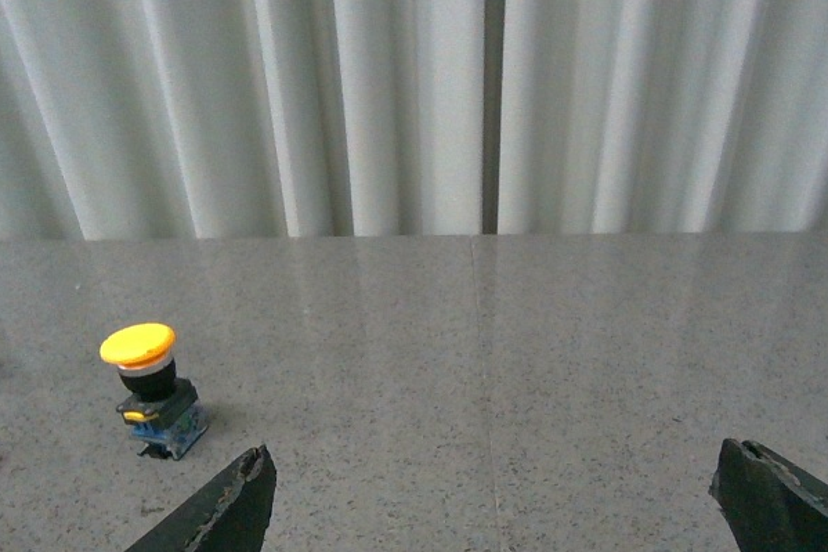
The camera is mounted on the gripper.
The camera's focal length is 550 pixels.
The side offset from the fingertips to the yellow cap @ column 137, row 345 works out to 17.2 cm left.
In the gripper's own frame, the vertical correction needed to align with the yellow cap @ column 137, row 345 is 8.4 cm down.
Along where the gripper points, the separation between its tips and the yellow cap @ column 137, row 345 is 18.1 cm.
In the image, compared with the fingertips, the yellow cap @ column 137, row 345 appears higher.
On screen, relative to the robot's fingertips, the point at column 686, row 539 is lower.
